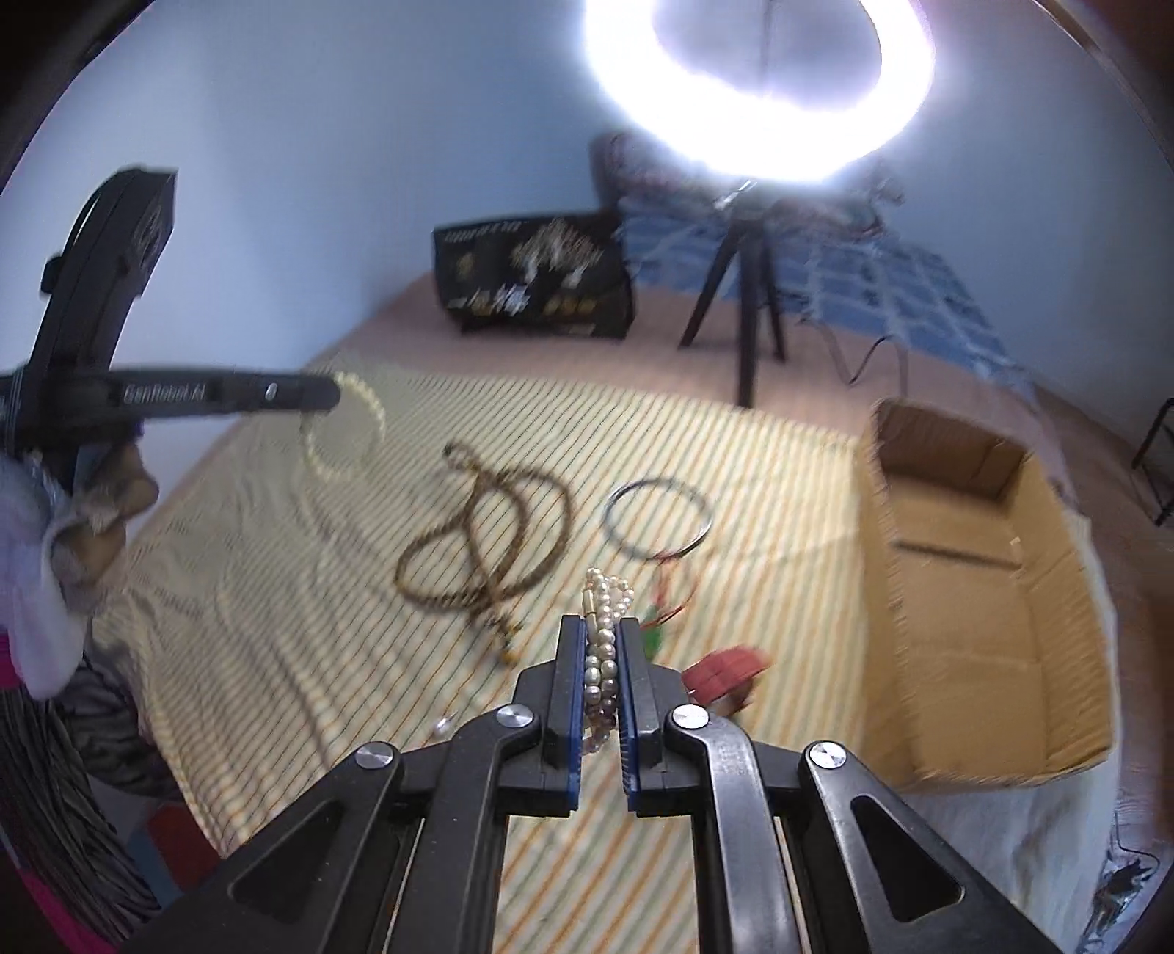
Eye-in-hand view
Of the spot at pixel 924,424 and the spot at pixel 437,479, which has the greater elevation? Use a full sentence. Of the spot at pixel 924,424 and the spot at pixel 437,479, the spot at pixel 924,424 is higher.
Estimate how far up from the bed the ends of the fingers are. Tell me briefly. The tool tip's height over the bed is 109 mm.
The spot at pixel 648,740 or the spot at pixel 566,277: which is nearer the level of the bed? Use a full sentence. Of the spot at pixel 648,740 and the spot at pixel 566,277, the spot at pixel 566,277 is lower.
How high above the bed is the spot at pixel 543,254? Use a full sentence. Relative to the bed, the height of the spot at pixel 543,254 is 94 mm.
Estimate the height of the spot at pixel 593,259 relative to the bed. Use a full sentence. Measured up from the bed, the spot at pixel 593,259 is at 88 mm.
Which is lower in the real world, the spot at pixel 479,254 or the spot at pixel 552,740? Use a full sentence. Of the spot at pixel 479,254 and the spot at pixel 552,740, the spot at pixel 479,254 is lower.
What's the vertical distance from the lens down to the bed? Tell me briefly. The lens's height over the bed is 230 mm.
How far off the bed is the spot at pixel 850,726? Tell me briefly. The spot at pixel 850,726 is 0 mm above the bed.
